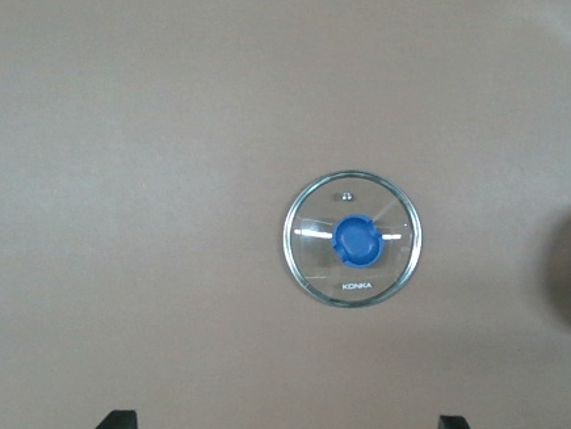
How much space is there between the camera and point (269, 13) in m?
0.650

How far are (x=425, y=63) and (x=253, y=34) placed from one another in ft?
0.716

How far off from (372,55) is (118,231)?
15.14 inches

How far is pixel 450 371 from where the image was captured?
63.3 cm

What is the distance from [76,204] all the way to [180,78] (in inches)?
7.92

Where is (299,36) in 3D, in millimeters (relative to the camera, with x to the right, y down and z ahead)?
(19, -221, 649)

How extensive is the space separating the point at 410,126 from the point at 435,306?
23.2cm

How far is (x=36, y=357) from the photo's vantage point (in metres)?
0.642

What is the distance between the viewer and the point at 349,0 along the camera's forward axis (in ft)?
2.131

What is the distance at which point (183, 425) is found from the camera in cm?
63.6

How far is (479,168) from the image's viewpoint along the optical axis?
64.1 cm

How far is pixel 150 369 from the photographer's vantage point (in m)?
0.639

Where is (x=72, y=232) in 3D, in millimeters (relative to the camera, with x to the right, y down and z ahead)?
(-262, 24, 645)

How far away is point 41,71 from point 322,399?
535 millimetres

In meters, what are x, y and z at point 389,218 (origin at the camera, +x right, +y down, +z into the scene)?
(0.132, 0.005, 0.641)

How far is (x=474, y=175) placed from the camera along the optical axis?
25.24 inches

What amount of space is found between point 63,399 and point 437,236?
0.515 metres

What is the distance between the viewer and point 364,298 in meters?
0.637
